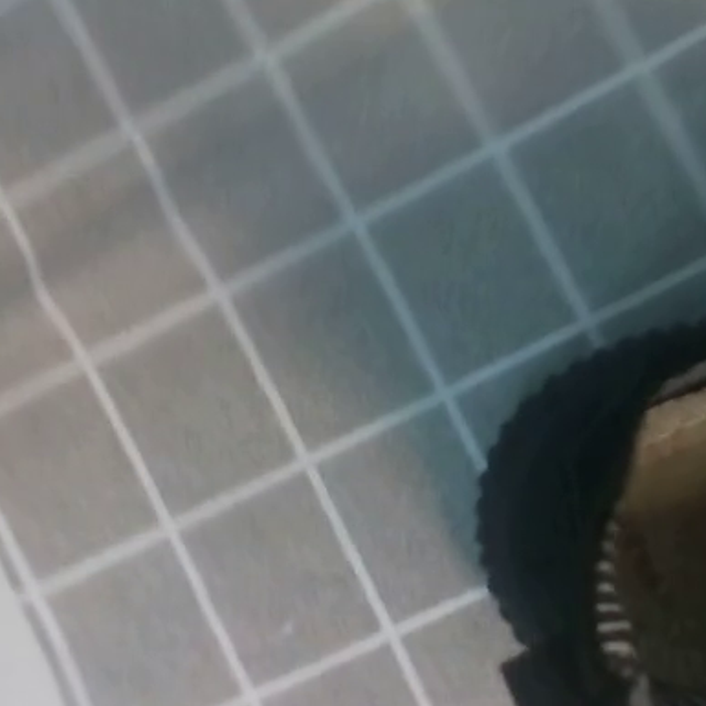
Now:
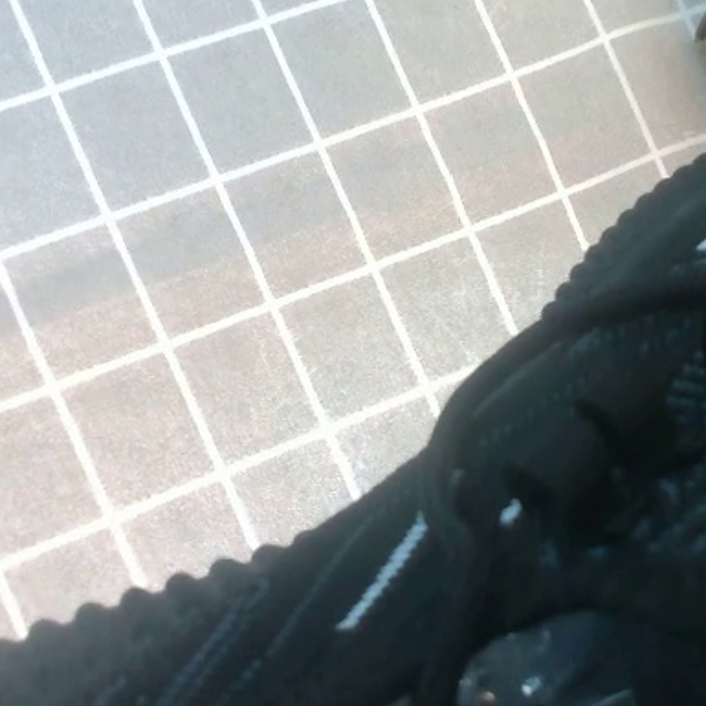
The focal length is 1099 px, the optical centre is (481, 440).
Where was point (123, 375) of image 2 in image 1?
[436, 198]
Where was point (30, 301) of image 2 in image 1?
[308, 108]
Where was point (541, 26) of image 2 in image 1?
out of view
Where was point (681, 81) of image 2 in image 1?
out of view
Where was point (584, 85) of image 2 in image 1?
out of view
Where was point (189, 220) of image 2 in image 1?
out of view
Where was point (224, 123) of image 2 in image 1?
out of view
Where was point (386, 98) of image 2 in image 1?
out of view
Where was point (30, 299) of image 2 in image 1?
[307, 106]
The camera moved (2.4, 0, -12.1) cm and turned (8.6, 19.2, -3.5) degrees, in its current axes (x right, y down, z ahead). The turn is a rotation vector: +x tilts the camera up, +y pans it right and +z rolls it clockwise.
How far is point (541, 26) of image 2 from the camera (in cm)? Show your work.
Same point in image 1: out of view, so can't triangulate
Depth by eye ≈ 42.3 cm
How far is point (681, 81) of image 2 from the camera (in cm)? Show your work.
Same point in image 1: out of view, so can't triangulate
Depth by eye ≈ 43.2 cm
